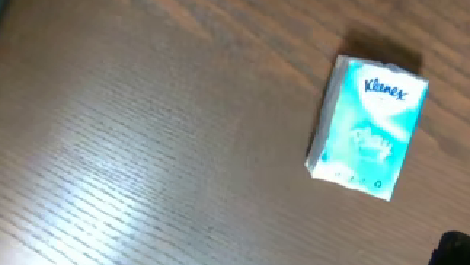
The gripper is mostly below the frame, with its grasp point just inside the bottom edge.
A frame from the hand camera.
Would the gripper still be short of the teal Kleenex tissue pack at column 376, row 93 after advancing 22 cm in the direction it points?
no

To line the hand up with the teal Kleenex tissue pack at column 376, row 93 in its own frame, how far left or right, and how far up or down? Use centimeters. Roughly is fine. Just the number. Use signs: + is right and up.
+10, -5

